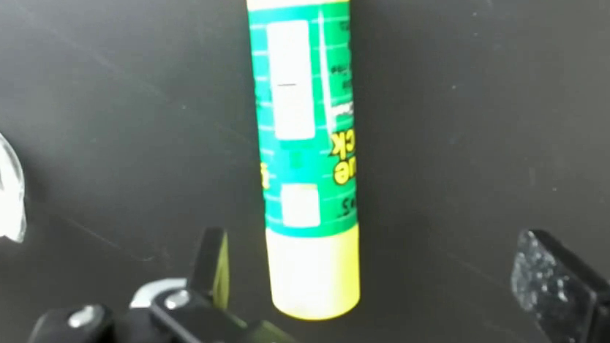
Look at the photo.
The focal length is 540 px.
- When you look at this picture and think about how far things are from the camera, which would you say is nearer, pixel (86,336) or pixel (593,3)?
- Pixel (86,336).
- For this image, is the camera closer to pixel (117,0) or not, when compared with pixel (378,262)?
- Yes.
- Is the gap between the camera and pixel (167,273) smaller than 9.1 centimetres?
- No.
- Pixel (93,186) is how far from the camera?
- 18.9 centimetres.
- Estimate how far from the lens pixel (189,118) is.
- 18.4 centimetres.
